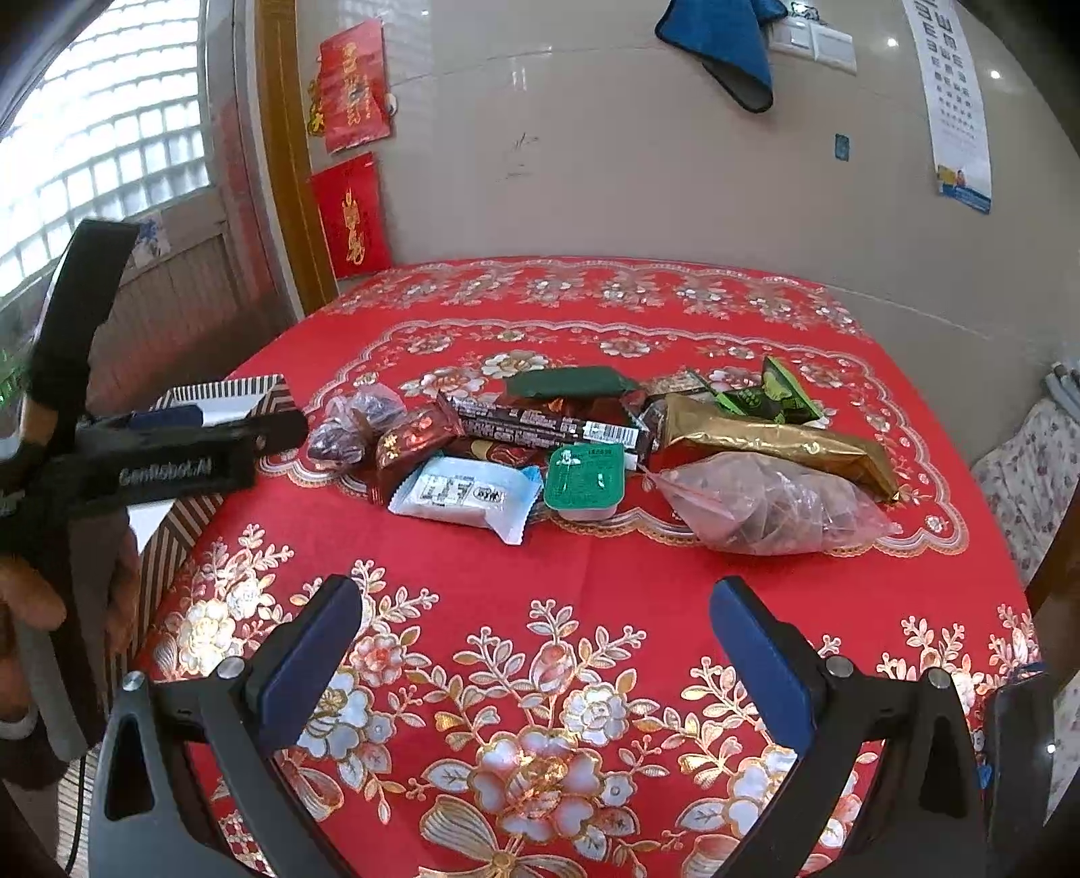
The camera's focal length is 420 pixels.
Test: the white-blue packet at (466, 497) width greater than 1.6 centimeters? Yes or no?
yes

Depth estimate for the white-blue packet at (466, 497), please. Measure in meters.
0.222 meters.

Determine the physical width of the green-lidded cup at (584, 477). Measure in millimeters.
My estimate is 45 millimeters.

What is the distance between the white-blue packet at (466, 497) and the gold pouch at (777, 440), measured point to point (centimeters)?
Around 18.8 centimeters, point to point.

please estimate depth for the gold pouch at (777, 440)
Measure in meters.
0.224 meters.

